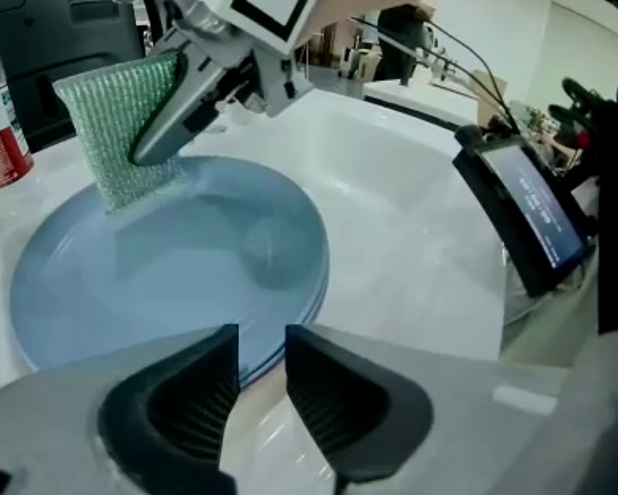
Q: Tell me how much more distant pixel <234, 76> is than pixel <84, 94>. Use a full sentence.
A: Subtracting the depth of pixel <84, 94> from that of pixel <234, 76> gives 2.1 inches.
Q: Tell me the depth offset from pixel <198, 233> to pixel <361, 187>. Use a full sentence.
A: The extra depth of pixel <361, 187> over pixel <198, 233> is 11.8 inches.
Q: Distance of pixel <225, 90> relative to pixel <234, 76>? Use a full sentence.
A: Going straight from pixel <234, 76> to pixel <225, 90> covers 0.5 inches.
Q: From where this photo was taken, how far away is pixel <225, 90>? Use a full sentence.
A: The camera sees pixel <225, 90> at a depth of 5.7 inches.
